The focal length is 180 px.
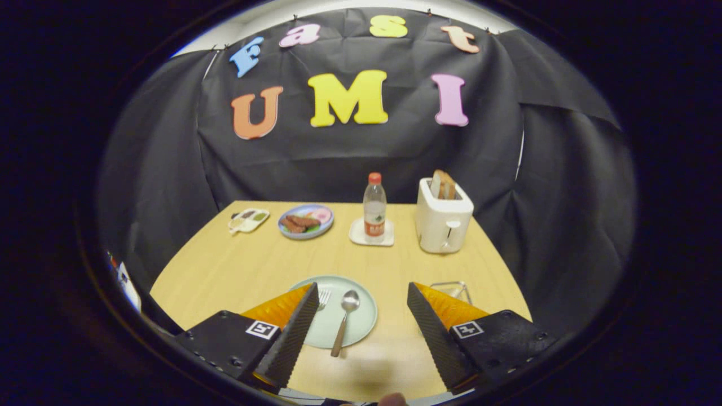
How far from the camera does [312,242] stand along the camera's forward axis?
1.759ft

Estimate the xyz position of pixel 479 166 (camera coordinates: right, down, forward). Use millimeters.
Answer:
(537, -218, 719)

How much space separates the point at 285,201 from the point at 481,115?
3.557 ft

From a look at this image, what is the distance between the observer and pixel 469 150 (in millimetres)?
693

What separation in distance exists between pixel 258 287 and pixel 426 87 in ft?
3.233

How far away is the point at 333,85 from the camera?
1.934 ft

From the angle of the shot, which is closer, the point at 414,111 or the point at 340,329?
the point at 340,329

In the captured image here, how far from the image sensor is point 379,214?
1.542 ft

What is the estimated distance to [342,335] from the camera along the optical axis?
247mm

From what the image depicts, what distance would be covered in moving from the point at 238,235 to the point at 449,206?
27.92 inches

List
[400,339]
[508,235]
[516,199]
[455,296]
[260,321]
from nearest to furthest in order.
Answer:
1. [260,321]
2. [400,339]
3. [455,296]
4. [516,199]
5. [508,235]

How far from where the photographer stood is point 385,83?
0.578 meters

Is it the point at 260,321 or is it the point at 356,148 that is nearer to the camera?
the point at 260,321

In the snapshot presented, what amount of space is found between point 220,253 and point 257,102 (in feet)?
2.571

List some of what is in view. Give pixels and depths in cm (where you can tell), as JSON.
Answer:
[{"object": "wire cutlery holder", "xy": [451, 288]}, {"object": "fork", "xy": [324, 297], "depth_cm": 34.1}, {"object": "plate", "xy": [361, 327], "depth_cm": 26.9}, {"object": "wooden table", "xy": [237, 270], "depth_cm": 39.0}]

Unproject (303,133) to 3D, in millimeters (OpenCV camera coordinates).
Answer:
(-276, -366, 709)

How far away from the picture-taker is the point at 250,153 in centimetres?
75.6

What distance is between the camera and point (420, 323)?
99 mm
